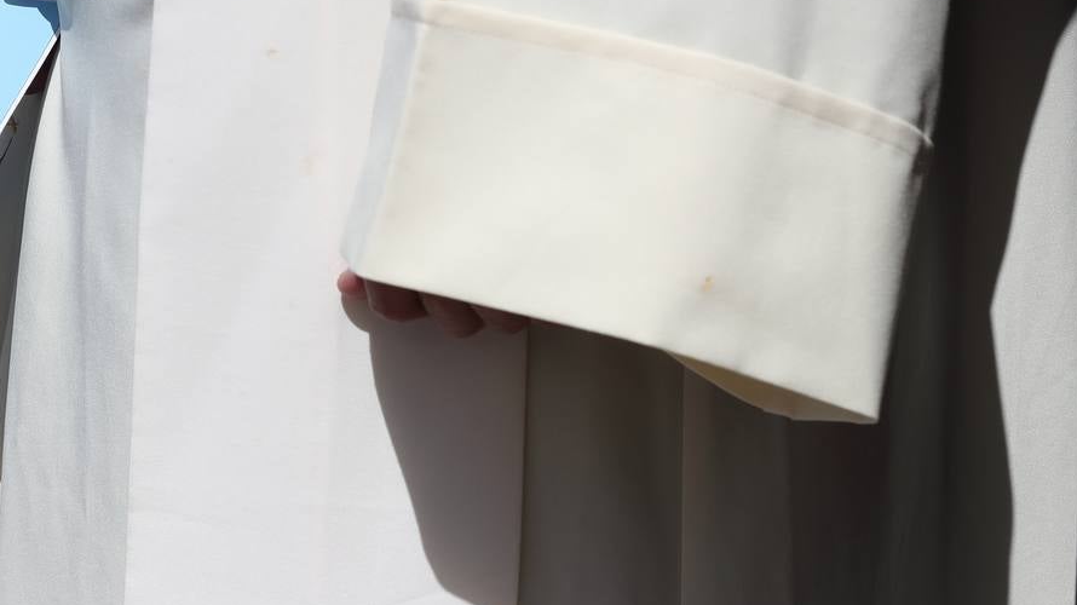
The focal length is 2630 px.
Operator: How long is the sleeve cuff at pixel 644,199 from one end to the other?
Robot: Roughly 0.223m.
